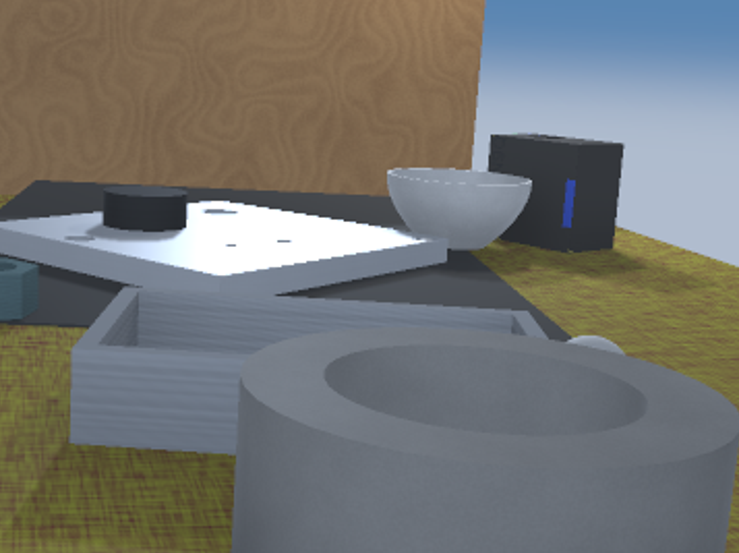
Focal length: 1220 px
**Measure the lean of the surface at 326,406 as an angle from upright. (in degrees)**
90°

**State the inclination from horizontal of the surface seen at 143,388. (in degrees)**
90°

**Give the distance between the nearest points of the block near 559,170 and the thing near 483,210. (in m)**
0.007 metres

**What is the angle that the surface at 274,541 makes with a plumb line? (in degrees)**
0°

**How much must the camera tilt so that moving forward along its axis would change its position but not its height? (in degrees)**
11°

